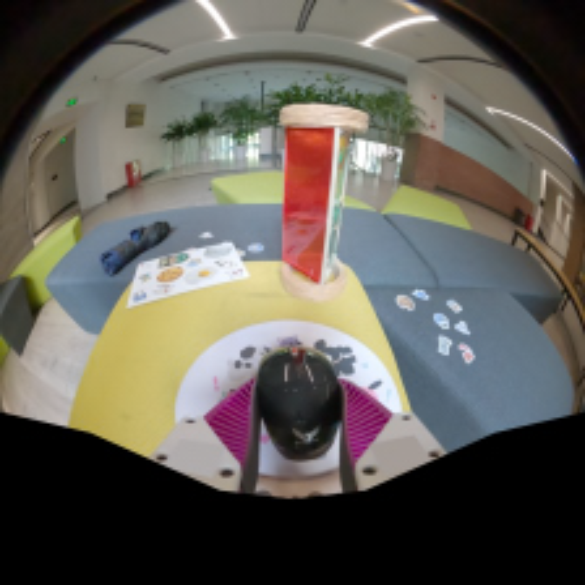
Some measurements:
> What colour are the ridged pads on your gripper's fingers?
The ridged pads on my gripper's fingers are purple-magenta.
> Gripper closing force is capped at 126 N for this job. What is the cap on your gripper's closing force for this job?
My gripper's closing force is capped at 126 N.
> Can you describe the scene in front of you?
I'm in a bright indoor lounge with blue-grey, yellow and lime green padded seating, and my gripper is around a shiny black object over a round white surface. Ahead stands a tall piece with round wooden ends and red panels, with a sheet of printed pictures and scattered sticker-like cutouts nearby. Green plants line the background under ceiling lights.
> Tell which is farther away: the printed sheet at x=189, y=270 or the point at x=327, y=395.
The printed sheet at x=189, y=270
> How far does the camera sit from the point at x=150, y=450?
143 millimeters
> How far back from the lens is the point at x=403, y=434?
75 millimeters
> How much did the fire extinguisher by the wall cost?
I can't tell from a photo.
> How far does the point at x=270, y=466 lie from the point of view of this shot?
149 millimeters
